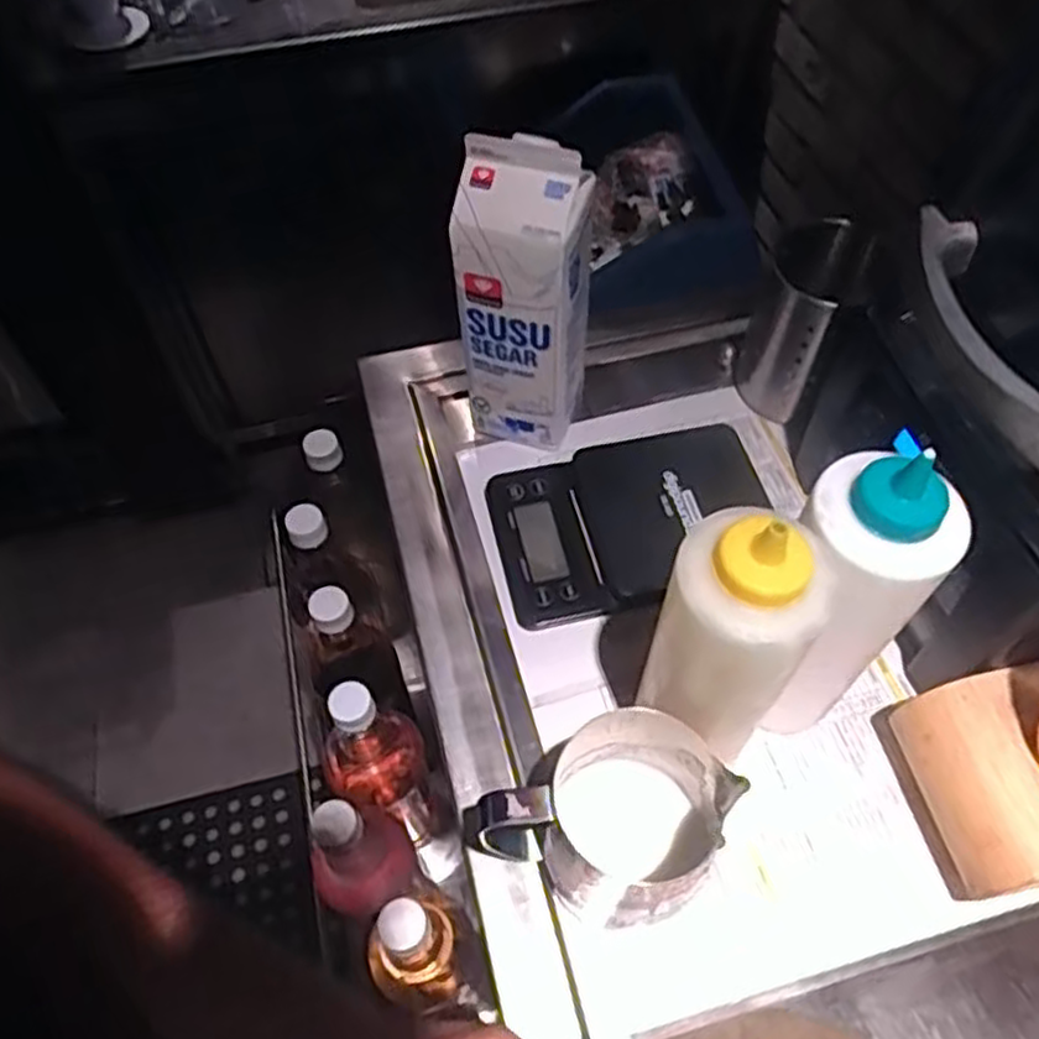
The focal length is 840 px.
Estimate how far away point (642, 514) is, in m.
0.58
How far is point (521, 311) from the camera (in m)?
0.54
